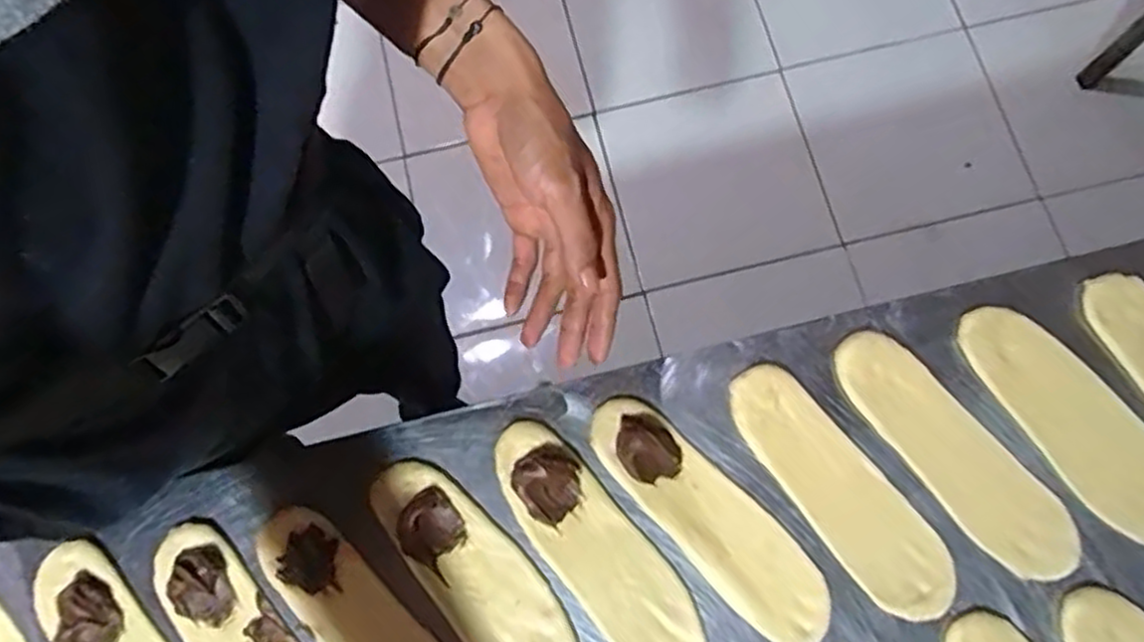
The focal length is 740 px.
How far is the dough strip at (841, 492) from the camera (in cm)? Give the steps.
Edge pixels: (735, 376), (944, 612)
Actual size ≈ 22.3 cm
Size in pixels = √((944 - 735)² + (612 - 376)²) = 315 px
Depth = focal length · actual size / size in pixels = 740 · 22.3 / 315 = 52.4 cm
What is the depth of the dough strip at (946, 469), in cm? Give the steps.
Edge pixels: (839, 344), (1071, 573)
Actual size ≈ 23.5 cm
Size in pixels = √((1071 - 839)² + (573 - 344)²) = 326 px
Depth = focal length · actual size / size in pixels = 740 · 23.5 / 326 = 53.3 cm
